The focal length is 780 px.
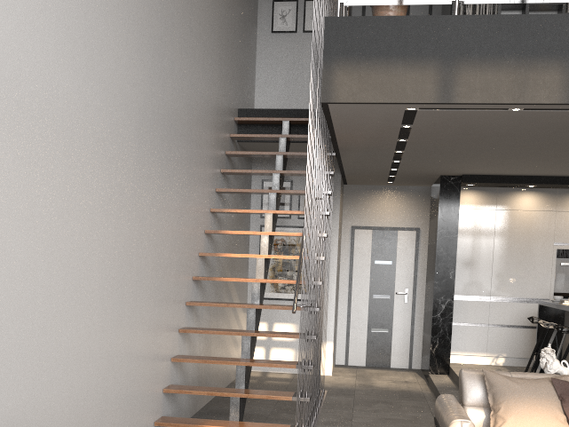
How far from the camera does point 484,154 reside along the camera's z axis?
26.7 ft

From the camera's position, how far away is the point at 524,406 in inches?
189

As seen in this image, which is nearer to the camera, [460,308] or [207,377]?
[207,377]

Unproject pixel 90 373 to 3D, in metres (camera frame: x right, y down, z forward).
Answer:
(-1.13, 0.92, 4.40)

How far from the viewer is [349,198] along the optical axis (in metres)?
11.6

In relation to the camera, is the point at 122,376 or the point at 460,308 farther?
the point at 460,308

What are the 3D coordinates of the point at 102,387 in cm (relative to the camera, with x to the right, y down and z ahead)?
(-111, 106, 462)

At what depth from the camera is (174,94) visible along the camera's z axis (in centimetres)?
632

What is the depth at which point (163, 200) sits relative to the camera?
6026 millimetres

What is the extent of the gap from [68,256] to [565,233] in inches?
303

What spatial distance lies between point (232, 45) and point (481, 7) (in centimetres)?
320

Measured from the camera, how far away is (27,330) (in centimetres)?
358

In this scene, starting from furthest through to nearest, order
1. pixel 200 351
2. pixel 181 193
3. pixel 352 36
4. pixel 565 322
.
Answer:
pixel 565 322 > pixel 200 351 > pixel 181 193 > pixel 352 36

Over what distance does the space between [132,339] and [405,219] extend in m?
6.87

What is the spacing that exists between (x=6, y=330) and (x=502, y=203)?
26.4 ft

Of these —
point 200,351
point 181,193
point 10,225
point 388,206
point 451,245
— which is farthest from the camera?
point 388,206

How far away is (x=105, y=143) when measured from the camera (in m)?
4.68

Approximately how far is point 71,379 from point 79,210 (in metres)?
0.92

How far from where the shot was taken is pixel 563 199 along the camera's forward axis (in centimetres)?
1022

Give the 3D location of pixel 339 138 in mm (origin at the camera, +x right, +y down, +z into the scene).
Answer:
(501, -677, 7397)

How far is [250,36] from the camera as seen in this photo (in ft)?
33.2

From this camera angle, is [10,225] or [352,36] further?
[352,36]

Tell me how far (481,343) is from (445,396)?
520 cm
